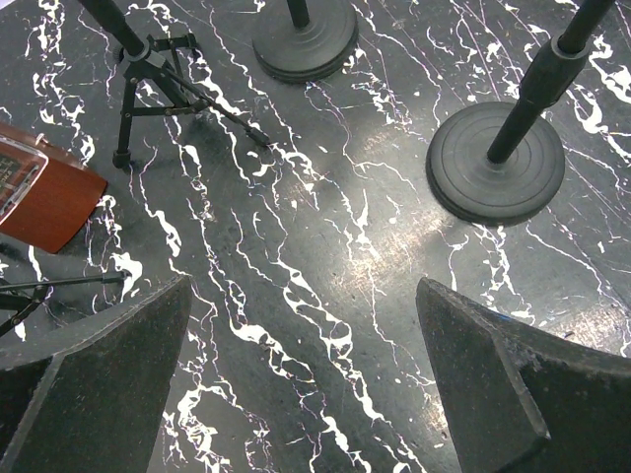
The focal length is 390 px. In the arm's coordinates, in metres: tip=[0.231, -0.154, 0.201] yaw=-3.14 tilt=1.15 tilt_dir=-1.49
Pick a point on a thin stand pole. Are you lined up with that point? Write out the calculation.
Thin stand pole: at (559, 61)
Where the gripper would land if lowered vertically: (341, 319)
Gap right in the image ≈ 0.125 m
Gap up in the image ≈ 0.119 m
Image right, in the arm's axes = (cos(yaw), sin(yaw)) = (cos(-3.14), sin(-3.14)) = (-1.000, -0.002)
Image up, in the arm's axes = (-sin(yaw), cos(yaw)) = (0.002, -1.000)
Move = gap right × image right + gap up × image up = 0.125 × (-1.000, -0.002) + 0.119 × (0.002, -1.000) = (-0.125, -0.119) m
New position = tip + move = (0.231, -0.154) + (-0.125, -0.119) = (0.106, -0.273) m
Distance to move = √((-0.125)² + (-0.119)²) = 0.173 m
Lined up (within 0.02 m)? 0.173 ≥ 0.02, so no
